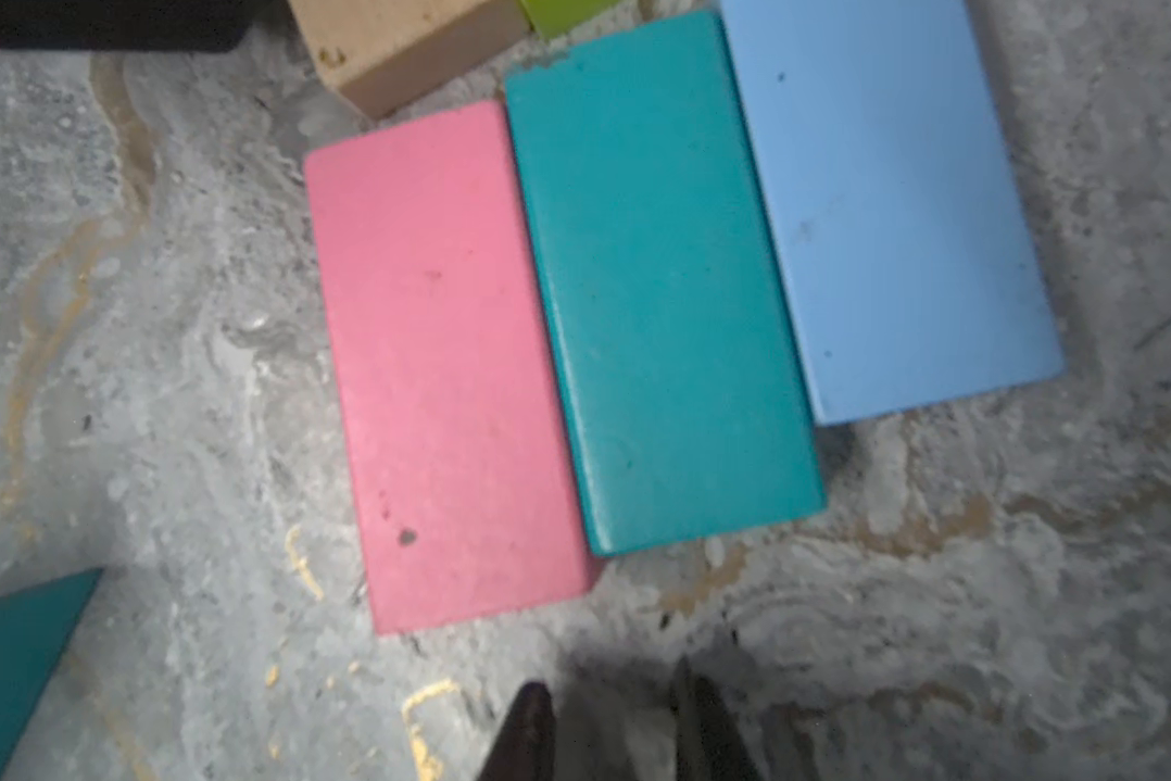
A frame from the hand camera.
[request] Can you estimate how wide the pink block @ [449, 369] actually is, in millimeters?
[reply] 28 mm
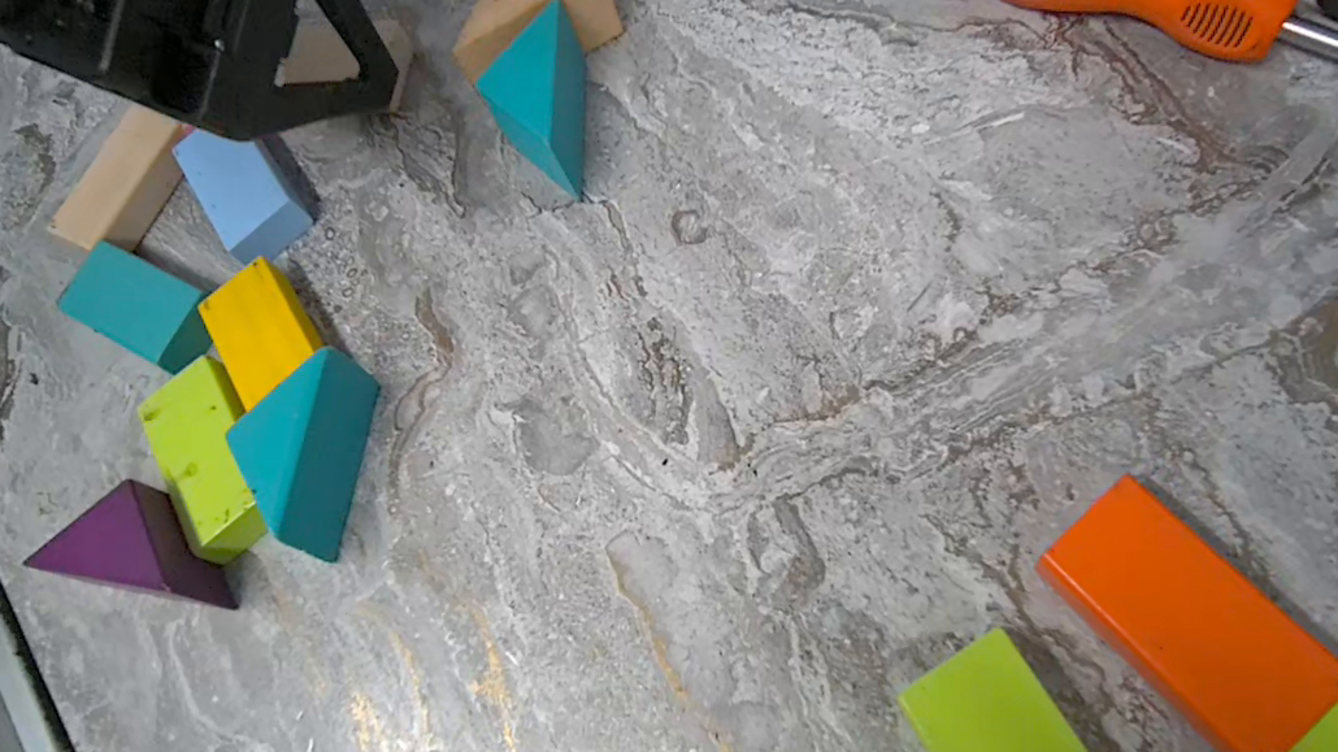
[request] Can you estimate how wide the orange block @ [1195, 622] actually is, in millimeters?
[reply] 31 mm
